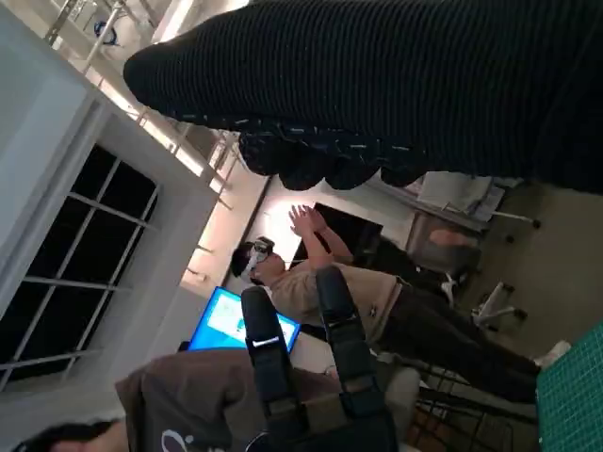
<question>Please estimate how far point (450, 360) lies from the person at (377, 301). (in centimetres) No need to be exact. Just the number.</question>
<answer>30</answer>
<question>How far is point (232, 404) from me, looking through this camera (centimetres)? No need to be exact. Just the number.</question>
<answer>66</answer>
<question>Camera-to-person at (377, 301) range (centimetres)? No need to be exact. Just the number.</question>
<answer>119</answer>
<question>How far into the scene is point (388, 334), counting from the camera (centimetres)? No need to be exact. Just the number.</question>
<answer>120</answer>
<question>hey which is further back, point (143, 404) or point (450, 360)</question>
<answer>point (450, 360)</answer>
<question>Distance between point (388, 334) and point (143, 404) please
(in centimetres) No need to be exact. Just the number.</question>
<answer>77</answer>
